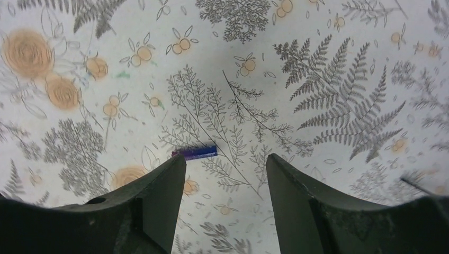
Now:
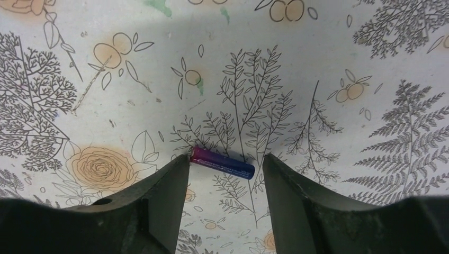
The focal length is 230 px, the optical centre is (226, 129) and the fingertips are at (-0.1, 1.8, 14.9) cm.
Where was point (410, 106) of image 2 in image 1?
[294, 56]
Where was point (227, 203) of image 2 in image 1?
[224, 183]
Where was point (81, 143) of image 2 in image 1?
[114, 170]
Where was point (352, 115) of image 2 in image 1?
[261, 79]
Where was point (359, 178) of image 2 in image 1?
[309, 121]
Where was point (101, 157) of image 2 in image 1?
[128, 176]
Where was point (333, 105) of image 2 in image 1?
[243, 79]
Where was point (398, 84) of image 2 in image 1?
[274, 48]
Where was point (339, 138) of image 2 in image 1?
[266, 98]
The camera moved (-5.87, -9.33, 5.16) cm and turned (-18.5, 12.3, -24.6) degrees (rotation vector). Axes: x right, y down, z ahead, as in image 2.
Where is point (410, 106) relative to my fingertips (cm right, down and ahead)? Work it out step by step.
In image 1: (294, 56)
Lens distortion: small
Corrected for the turn = (294, 56) rotated by (18.5, -12.3, 24.6) degrees = (292, 1)
Shift in x = 292 - 410 = -118 px
Pixels from centre = 292 - 226 = 66 px
Depth = (focal length * move right - pixels from centre * move ahead) / shift = (230 * (-5.87) - 66 * 5.16) / (-118) = (-1350.1 - 340.56) / (-118) = -1690.66 / (-118) = 14.3 cm
Right of the camera ≈ 11.6 cm
Down from the camera ≈ -1.5 cm
From the fingertips = (right, down, depth) - fingertips = (11.6, -1.5, 14.3) - (-0.1, 1.8, 14.9) = (11.7, -3.3, -0.6) cm
Between the fingers? no
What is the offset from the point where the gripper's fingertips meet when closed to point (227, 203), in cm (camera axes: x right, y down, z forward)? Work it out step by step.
In image 1: (224, 183)
Lens distortion: small
Corrected for the turn = (224, 183) rotated by (18.5, -12.3, 24.6) degrees = (169, 94)
Shift in y = 94 - 203 = -109 px
Pixels from centre = 94 - 129 = -35 px
Depth = (focal length * move down - pixels from centre * move ahead) / shift = (230 * (-9.33) - (-35) * 5.16) / (-109) = (-2145.9 - (-180.6)) / (-109) = -1965.3 / (-109) = 18.0 cm
Right of the camera = (x - centre x) * depth / focal length = (227 - 226) * 18.0 / 230 = 0.1 cm
Down from the camera = (y - centre y) * depth / focal length = (203 - 129) * 18.0 / 230 = 5.8 cm
From the fingertips = (right, down, depth) - fingertips = (0.1, 5.8, 18.0) - (-0.1, 1.8, 14.9) = (0.2, 4.0, 3.1) cm
Between the fingers? no
